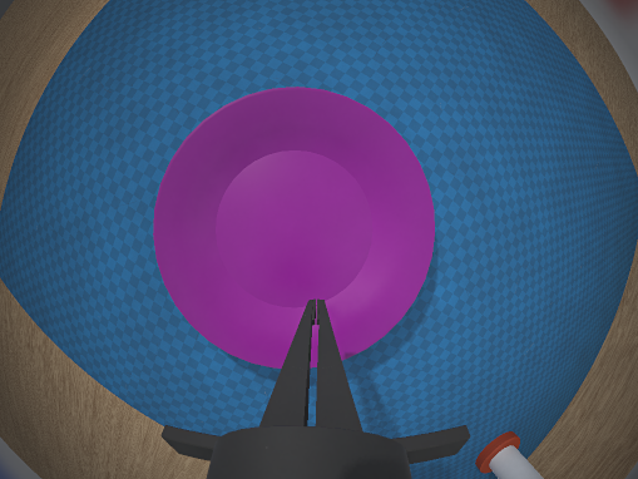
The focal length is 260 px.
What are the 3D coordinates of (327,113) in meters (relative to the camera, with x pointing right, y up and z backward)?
(0.006, 0.101, -0.196)

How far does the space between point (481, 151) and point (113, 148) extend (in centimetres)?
37.1

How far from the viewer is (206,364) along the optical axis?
0.718 feet

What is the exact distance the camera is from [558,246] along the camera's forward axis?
25.1cm

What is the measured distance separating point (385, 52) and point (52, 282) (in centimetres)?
44.1

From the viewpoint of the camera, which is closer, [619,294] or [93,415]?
[619,294]

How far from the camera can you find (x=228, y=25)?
7.68 inches

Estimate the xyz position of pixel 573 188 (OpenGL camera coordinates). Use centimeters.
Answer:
(36.2, 8.2, -24.9)

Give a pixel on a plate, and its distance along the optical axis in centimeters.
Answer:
(293, 223), 21.3 centimeters

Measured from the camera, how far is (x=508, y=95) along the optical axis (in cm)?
22.8

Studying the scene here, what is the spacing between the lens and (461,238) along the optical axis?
0.23 metres

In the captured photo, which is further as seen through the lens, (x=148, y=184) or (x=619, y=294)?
(x=619, y=294)

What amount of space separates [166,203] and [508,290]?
0.35 m

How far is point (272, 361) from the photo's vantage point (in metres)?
0.20

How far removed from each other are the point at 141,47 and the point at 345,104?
236mm

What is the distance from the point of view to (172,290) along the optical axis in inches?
7.39

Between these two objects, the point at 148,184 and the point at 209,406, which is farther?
the point at 209,406

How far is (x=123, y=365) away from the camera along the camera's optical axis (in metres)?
0.21
